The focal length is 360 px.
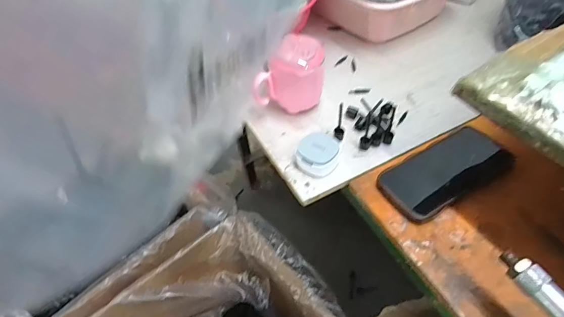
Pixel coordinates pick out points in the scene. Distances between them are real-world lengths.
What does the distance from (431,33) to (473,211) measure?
400 millimetres

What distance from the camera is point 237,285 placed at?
79.1 cm

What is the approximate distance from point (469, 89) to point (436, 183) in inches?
7.19

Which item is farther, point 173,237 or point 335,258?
point 335,258

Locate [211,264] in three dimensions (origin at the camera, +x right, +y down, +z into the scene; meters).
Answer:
(-0.149, 0.225, 0.767)

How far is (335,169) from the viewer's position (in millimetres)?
482

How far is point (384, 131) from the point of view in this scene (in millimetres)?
506

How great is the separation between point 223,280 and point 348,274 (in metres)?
0.478

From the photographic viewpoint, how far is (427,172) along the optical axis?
1.680ft

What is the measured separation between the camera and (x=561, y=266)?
15.15 inches

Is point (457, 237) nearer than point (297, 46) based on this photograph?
Yes

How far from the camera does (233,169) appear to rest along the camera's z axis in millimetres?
1394

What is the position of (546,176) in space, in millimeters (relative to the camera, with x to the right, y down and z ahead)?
(322, 22, 440)

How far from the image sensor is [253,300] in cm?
79.7

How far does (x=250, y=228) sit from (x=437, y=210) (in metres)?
0.401

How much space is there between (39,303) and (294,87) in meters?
0.578

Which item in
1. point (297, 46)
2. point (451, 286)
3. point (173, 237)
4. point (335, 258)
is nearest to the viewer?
point (451, 286)

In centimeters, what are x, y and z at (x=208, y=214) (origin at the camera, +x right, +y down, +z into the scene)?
(-16.3, 12.5, 80.1)

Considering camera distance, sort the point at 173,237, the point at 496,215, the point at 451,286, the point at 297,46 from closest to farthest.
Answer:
the point at 451,286, the point at 496,215, the point at 297,46, the point at 173,237

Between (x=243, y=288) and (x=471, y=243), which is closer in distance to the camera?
(x=471, y=243)

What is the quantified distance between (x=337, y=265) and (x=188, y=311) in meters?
0.495

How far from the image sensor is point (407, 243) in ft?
1.326

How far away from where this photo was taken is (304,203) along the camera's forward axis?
1.502 ft
